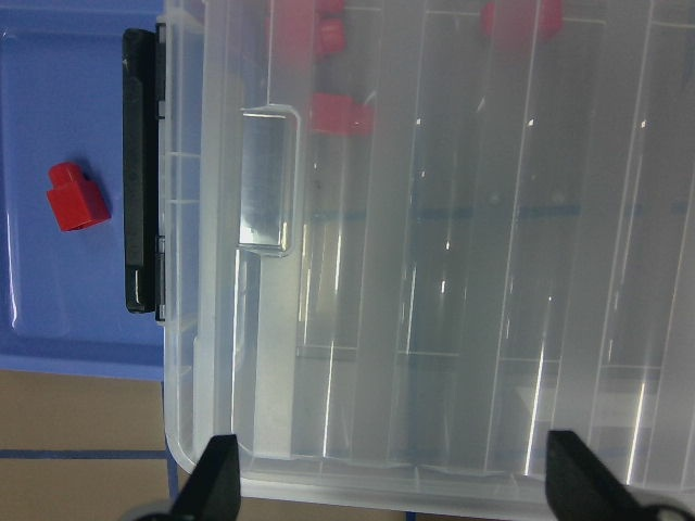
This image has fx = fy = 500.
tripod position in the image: Not in frame.
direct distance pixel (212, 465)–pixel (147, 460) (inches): 17.2
